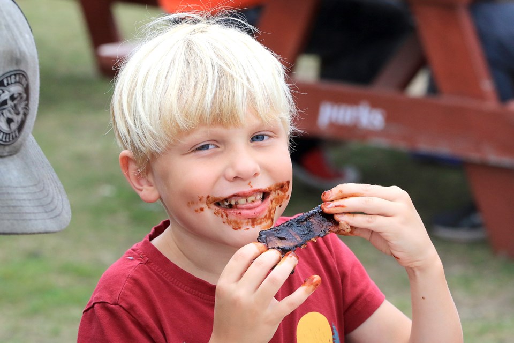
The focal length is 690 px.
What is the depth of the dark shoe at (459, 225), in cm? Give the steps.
Opposite edges: (431, 226), (485, 226)
Actual size across the line of sight ~ 35.6 cm
Apparent size = 485 - 431 = 54 px
Depth = focal length * actual size / apparent size = 690 * 35.6 / 54 = 454.9 cm
